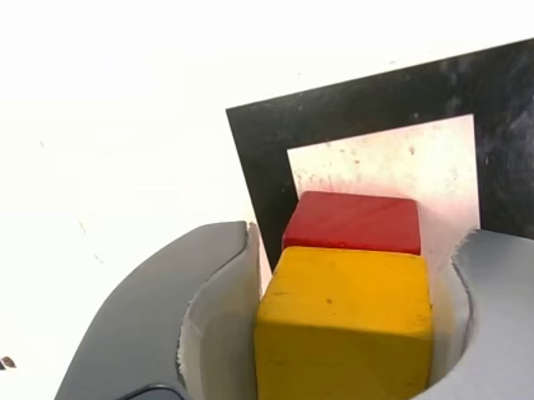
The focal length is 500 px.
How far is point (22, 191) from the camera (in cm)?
21.2
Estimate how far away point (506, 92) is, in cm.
15.0
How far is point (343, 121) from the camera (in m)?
0.166
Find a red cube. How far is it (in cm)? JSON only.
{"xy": [328, 219], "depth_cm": 15.8}
